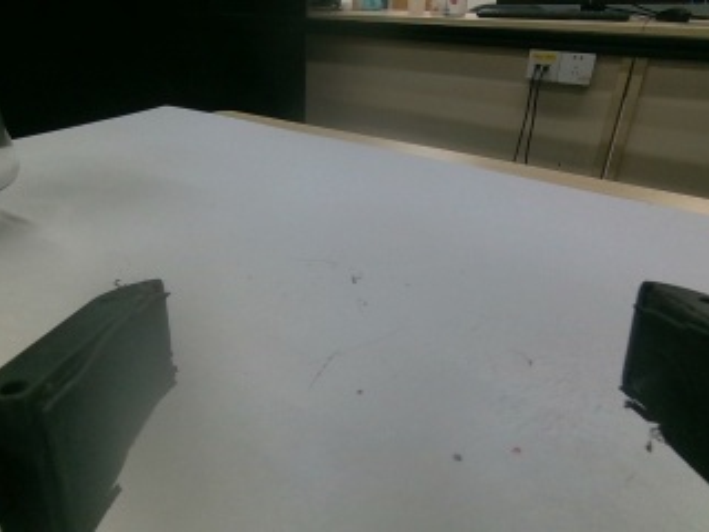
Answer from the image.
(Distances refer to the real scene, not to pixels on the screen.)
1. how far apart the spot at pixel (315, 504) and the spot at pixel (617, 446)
Best guess: 4.3 inches.
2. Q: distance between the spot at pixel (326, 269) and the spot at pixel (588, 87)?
Approximately 51.4 inches.
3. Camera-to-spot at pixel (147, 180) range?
Close to 16.1 inches.
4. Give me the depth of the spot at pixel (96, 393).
Roughly 2.6 inches from the viewpoint.
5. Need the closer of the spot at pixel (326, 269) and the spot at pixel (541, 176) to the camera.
It's the spot at pixel (326, 269).
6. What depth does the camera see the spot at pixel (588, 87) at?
Somewhere near 51.3 inches.
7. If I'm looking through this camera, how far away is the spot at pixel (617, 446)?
6.8 inches or so.
